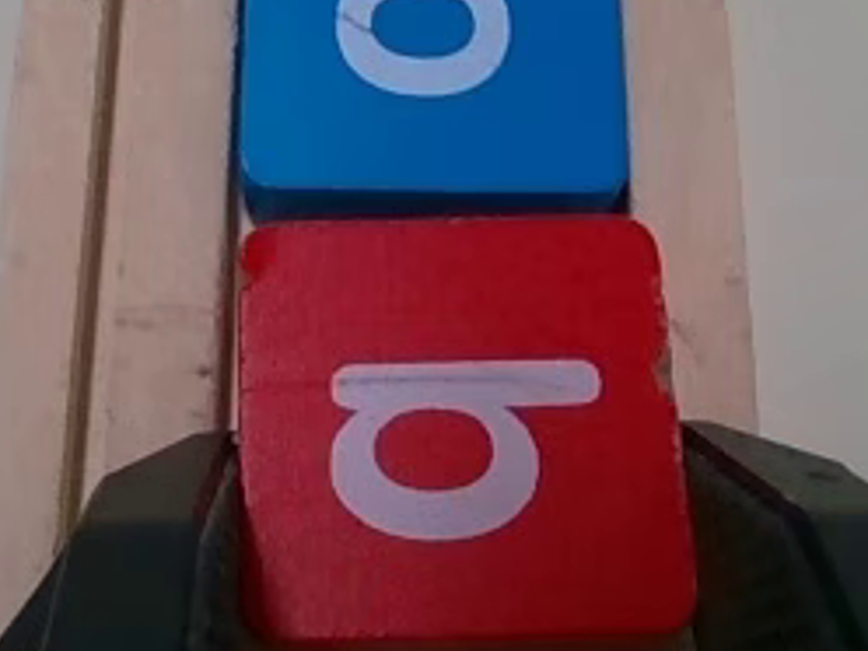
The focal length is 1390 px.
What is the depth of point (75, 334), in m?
0.11
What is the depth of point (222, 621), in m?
0.08
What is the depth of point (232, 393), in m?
0.11
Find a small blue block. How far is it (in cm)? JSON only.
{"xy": [428, 29], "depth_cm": 10.9}
